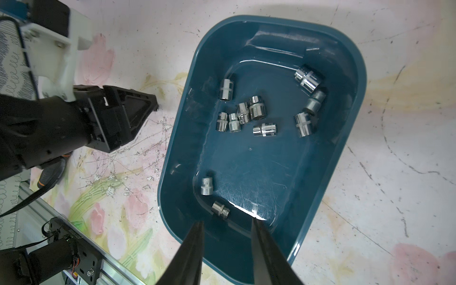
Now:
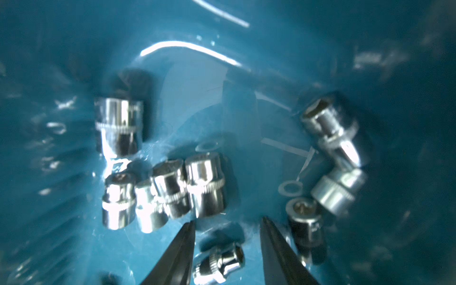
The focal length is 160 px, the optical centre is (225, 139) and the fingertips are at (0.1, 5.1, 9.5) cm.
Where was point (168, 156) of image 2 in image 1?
[242, 101]
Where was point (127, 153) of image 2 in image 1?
[229, 99]
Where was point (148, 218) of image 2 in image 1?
[235, 123]
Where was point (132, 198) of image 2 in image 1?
[228, 118]
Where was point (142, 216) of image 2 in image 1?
[233, 122]
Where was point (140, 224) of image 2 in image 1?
[232, 127]
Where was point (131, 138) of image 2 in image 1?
[230, 93]
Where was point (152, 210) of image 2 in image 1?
[237, 119]
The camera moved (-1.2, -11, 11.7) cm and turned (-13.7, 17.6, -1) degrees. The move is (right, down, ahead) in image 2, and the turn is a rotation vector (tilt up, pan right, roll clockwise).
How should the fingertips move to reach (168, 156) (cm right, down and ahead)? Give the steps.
Match in image 1: (242, 101)
Lens distortion: small, but non-square pixels can throw off triangulation
Estimated depth ≈ 9.1 cm
Right of the camera = (x - centre x) · depth / focal length = (168 - 225) · 9.1 / 160 = -3.2 cm
Down from the camera = (y - centre y) · depth / focal length = (156 - 139) · 9.1 / 160 = 1.0 cm
From the fingertips = (right, down, depth) - fingertips = (-3.2, 1.0, 9.1) - (0.1, 5.1, 9.5) = (-3.3, -4.1, -0.4) cm
Would closing now pinch that exact spot? no
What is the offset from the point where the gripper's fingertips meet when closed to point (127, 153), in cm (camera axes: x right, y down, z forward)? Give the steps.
Match in image 1: (229, 99)
Lens distortion: small, but non-square pixels can throw off triangulation
Estimated depth ≈ 7.7 cm
Right of the camera = (x - centre x) · depth / focal length = (127 - 225) · 7.7 / 160 = -4.7 cm
Down from the camera = (y - centre y) · depth / focal length = (153 - 139) · 7.7 / 160 = 0.7 cm
From the fingertips = (right, down, depth) - fingertips = (-4.7, 0.7, 7.7) - (0.1, 5.1, 9.5) = (-4.8, -4.4, -1.8) cm
Would closing now pinch that exact spot? no
